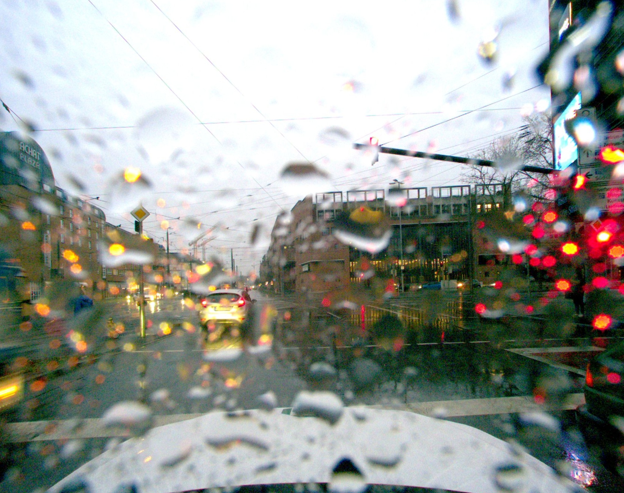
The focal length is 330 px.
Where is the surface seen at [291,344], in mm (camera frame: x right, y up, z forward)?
(-535, -2444, 8086)

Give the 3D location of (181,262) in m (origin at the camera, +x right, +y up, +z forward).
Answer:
(-4.42, -0.56, 10.97)

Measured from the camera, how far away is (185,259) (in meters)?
11.1

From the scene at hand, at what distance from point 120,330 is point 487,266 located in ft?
223

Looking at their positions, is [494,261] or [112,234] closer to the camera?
[112,234]

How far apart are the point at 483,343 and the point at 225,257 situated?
26.2ft

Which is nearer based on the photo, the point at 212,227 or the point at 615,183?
the point at 212,227

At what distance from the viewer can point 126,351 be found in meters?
7.55

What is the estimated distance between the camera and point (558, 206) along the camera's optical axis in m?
13.2

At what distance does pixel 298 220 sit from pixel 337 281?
20446 millimetres

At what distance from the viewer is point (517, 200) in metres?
13.9

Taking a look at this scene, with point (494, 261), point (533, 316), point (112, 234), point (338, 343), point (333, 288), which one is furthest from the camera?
point (494, 261)

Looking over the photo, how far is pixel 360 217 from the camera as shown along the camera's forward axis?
67.7m

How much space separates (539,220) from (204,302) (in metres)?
13.2

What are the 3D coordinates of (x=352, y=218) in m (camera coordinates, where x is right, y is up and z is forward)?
(7.87, 5.38, 67.73)

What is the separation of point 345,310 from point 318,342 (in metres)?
58.5

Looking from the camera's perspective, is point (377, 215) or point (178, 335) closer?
point (178, 335)

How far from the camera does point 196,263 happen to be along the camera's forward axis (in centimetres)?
1122

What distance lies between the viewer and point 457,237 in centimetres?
4616

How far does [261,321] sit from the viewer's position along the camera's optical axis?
10818 millimetres

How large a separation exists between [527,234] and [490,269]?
2262 inches

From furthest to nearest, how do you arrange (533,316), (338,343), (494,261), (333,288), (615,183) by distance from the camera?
(494,261) > (333,288) > (533,316) > (615,183) > (338,343)

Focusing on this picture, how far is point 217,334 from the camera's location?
1040 cm
